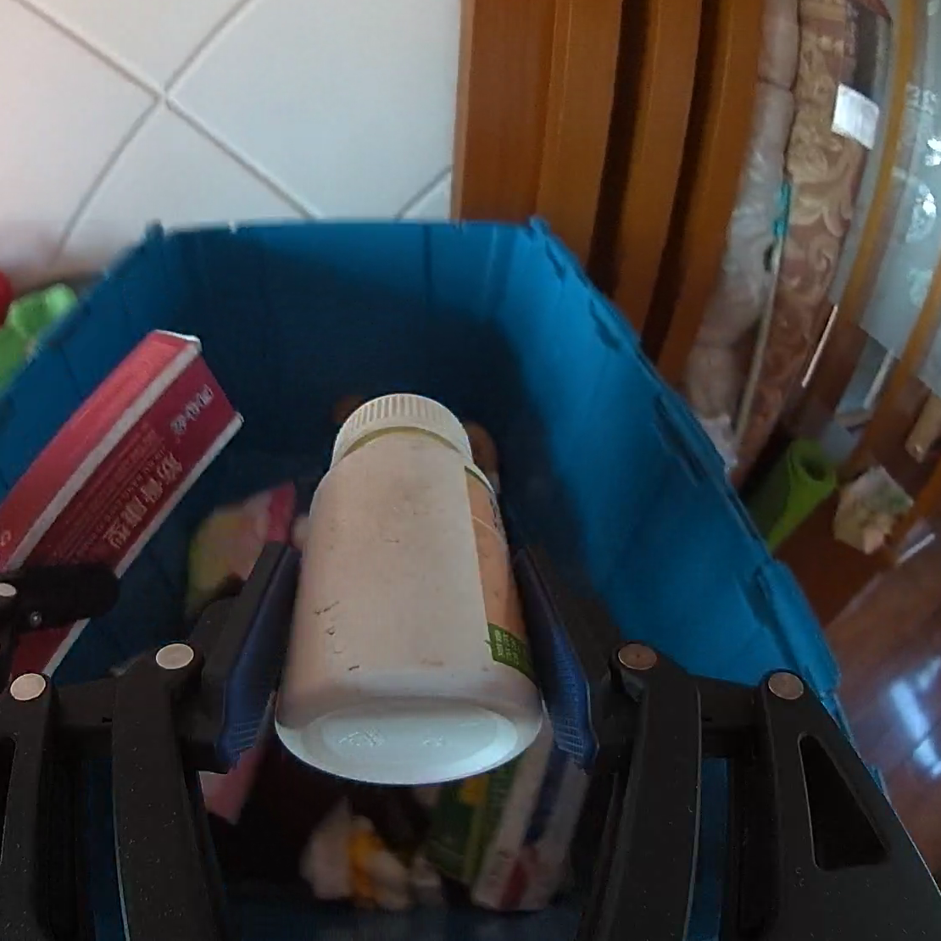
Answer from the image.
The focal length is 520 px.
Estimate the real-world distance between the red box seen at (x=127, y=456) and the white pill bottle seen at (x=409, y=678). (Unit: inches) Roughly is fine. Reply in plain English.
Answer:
Straight line: 5 inches.
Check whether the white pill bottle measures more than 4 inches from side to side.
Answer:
no
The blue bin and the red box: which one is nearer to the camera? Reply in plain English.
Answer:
Closer: the red box
